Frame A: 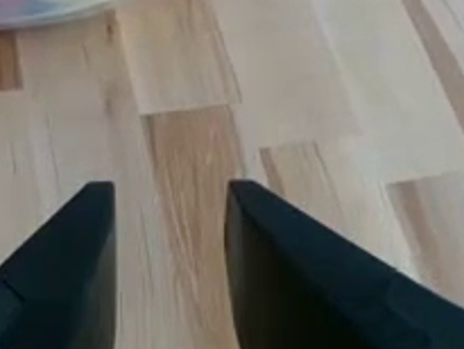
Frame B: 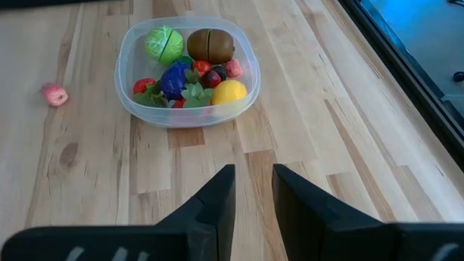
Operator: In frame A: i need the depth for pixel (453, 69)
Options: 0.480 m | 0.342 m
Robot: 0.342 m
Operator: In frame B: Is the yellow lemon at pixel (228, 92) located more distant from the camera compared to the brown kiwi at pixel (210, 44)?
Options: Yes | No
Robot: No
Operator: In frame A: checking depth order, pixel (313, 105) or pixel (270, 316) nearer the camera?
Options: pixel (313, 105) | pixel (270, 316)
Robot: pixel (270, 316)
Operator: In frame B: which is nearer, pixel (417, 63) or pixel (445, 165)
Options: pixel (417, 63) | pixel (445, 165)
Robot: pixel (445, 165)
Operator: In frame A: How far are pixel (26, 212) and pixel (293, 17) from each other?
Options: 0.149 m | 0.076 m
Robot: 0.149 m
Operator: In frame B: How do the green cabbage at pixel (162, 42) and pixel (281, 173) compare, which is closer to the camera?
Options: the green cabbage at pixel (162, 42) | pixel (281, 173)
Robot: pixel (281, 173)
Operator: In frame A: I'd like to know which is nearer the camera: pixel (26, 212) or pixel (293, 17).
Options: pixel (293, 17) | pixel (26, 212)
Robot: pixel (26, 212)
